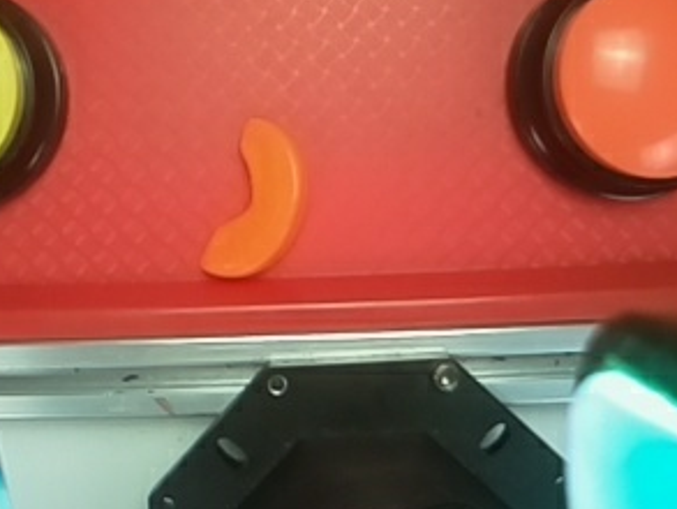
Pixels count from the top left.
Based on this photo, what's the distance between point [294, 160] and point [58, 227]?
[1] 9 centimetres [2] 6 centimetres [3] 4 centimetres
1
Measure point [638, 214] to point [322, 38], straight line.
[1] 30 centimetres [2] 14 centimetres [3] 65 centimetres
2
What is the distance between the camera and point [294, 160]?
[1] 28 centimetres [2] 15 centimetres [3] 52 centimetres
1
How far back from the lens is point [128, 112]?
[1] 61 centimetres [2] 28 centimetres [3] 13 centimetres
2
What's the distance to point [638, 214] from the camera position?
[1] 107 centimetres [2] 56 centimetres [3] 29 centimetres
3
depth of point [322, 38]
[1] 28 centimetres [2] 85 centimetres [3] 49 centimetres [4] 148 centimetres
1
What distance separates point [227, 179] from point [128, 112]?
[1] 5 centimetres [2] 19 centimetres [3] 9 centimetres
1
